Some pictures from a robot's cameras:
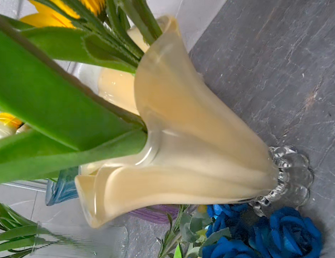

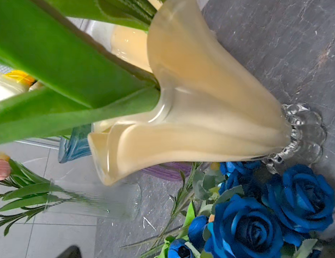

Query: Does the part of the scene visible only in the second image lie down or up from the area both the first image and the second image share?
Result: Down.
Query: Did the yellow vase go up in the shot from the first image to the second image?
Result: Yes.
